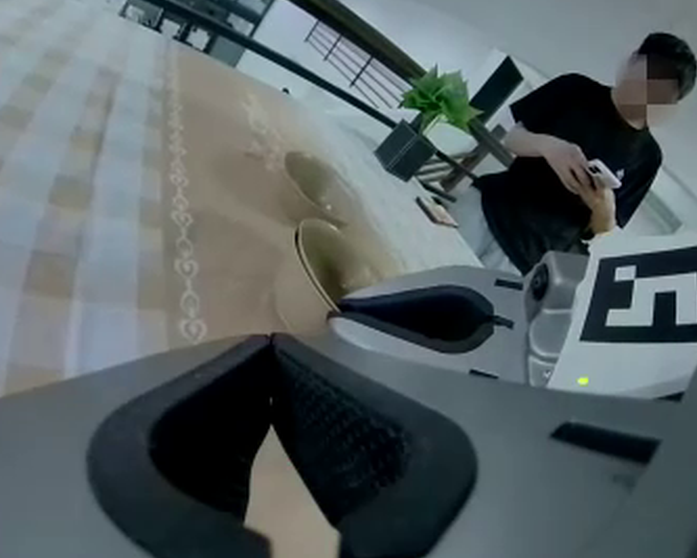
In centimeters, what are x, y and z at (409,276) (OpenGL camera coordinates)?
(3.9, 0.1, -21.2)

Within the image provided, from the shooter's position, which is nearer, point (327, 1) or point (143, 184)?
point (143, 184)

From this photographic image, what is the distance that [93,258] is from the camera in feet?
0.551

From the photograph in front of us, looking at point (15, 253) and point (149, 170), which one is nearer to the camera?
point (15, 253)

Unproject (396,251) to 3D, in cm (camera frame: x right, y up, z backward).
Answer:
(7.5, 4.0, -50.2)

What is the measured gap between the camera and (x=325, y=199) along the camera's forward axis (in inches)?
15.78

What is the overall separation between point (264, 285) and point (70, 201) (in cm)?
17.2

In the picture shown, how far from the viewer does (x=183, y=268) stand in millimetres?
219

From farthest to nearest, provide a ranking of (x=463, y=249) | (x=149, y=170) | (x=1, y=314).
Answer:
(x=463, y=249)
(x=149, y=170)
(x=1, y=314)

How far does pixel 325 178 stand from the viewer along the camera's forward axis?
396 mm

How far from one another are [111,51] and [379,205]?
1.706 feet

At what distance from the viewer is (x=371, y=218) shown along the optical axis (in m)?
0.515

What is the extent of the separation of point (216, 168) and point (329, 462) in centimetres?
31.3

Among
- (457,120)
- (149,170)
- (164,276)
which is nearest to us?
(164,276)

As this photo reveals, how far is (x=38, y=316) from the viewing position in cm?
12.9

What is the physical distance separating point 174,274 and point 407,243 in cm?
41.1

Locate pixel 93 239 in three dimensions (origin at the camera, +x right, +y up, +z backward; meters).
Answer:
(-0.172, 0.017, -0.172)

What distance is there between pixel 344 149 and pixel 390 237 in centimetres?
26.4

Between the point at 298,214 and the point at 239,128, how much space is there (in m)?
0.185

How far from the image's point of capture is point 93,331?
151 millimetres

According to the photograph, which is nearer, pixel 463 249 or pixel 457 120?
pixel 457 120

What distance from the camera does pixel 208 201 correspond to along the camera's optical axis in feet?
0.902

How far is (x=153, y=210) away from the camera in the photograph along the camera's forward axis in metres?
0.223
